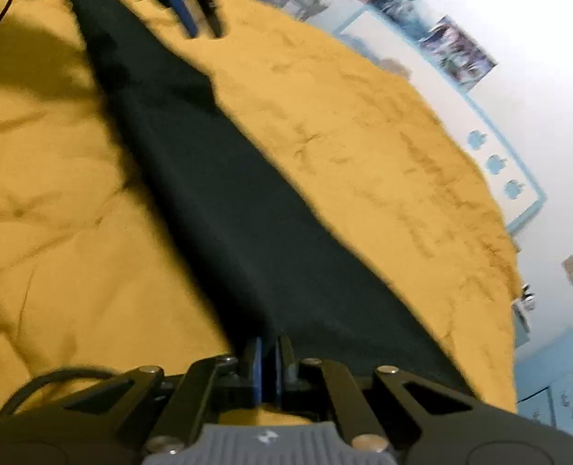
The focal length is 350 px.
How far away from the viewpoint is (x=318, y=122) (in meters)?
0.618

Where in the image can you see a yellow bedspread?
(17, 209)

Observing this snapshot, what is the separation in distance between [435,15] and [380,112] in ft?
3.359

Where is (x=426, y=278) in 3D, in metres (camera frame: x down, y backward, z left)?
(0.063, -0.473, -0.203)

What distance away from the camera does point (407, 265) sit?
0.448 meters

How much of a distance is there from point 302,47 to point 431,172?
64.7cm

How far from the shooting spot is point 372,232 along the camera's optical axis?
1.433ft

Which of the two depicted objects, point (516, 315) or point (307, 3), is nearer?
point (516, 315)

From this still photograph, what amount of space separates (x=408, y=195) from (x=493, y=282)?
495 mm

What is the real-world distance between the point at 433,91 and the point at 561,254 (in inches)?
46.40

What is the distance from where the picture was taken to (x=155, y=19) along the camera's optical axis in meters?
0.470

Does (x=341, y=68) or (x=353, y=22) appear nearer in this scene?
(x=341, y=68)

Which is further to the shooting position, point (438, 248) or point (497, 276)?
point (497, 276)

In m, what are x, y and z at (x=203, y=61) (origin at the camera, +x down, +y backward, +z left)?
(-0.257, -0.462, 0.119)

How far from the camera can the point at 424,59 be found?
5.589 feet

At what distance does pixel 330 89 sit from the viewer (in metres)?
0.947

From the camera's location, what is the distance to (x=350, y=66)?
1280 millimetres

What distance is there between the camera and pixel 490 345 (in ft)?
1.770
